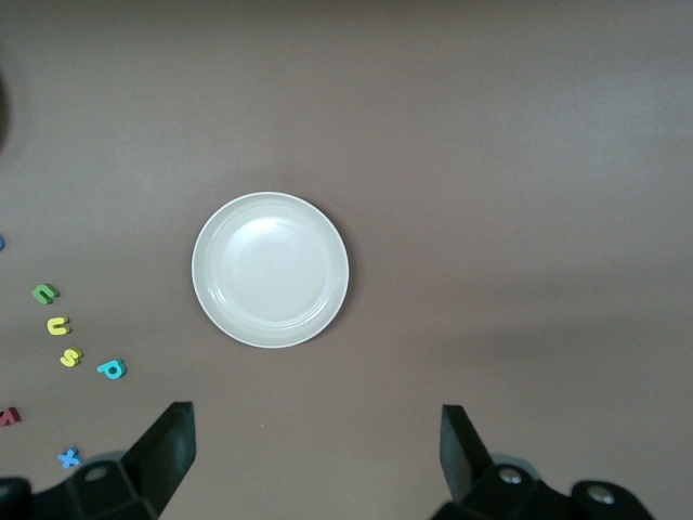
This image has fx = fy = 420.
How should I move — left/right, up/down — so the gripper aims at the beige plate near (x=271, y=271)?
A) 8.7 cm left and 0.3 cm up
B) 8.7 cm right and 0.3 cm up
Answer:
A
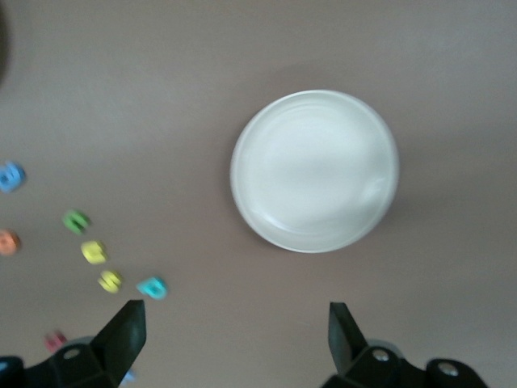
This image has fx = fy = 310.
How should I move — left/right, up/down — so the gripper aims at the beige plate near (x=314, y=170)?
A) 8.1 cm left and 6.4 cm down
B) 8.1 cm right and 6.4 cm up
C) 8.1 cm right and 6.4 cm down
D) 8.1 cm left and 6.4 cm up
Answer:
B
